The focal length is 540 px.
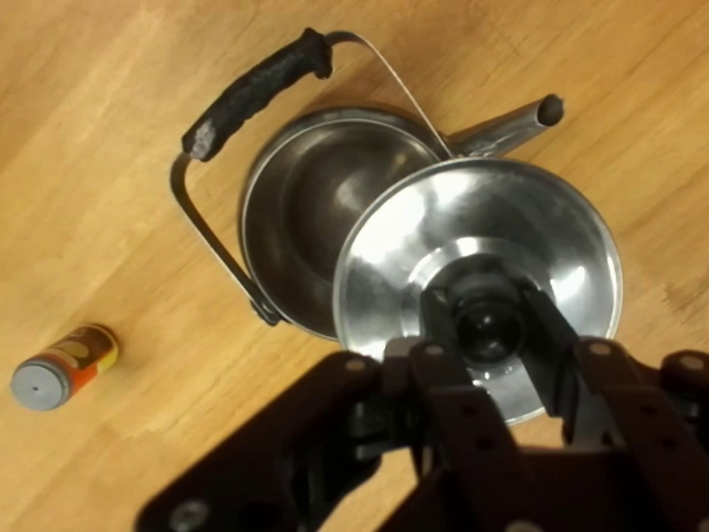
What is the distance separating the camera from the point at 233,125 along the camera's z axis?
236 mm

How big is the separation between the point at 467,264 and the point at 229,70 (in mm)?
187

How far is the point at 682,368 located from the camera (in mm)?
115

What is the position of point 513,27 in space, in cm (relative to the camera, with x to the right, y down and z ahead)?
(8.2, -12.3, 27.6)

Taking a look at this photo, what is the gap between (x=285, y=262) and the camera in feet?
0.93

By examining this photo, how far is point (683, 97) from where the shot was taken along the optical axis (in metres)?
0.28

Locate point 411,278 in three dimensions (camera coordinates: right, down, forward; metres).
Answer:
(0.019, 0.004, 0.177)

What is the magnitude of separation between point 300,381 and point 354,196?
0.646ft

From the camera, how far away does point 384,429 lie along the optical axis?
0.12 metres

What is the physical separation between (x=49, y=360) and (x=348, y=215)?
0.17 metres

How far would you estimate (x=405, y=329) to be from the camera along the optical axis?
7.19 inches

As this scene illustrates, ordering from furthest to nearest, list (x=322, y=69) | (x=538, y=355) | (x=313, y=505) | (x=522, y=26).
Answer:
(x=522, y=26)
(x=322, y=69)
(x=538, y=355)
(x=313, y=505)

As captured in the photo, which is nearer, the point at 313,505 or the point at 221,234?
the point at 313,505

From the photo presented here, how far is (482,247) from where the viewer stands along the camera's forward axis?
0.560 feet

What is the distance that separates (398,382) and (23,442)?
1.058 feet

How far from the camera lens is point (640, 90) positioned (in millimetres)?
279

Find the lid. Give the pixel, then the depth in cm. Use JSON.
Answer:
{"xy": [492, 218], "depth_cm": 17.0}
